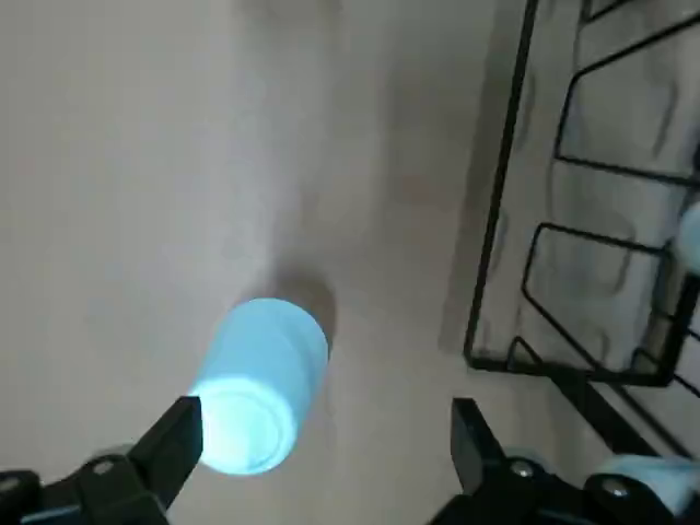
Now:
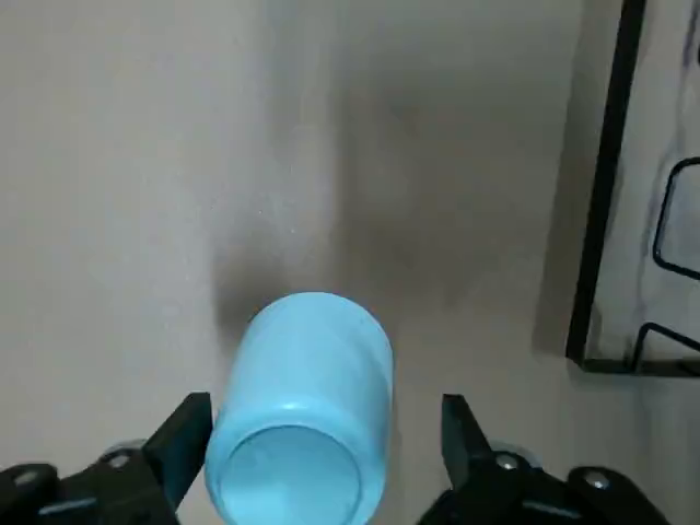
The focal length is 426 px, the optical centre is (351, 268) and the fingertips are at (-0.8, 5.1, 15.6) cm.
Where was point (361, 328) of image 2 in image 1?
[301, 327]
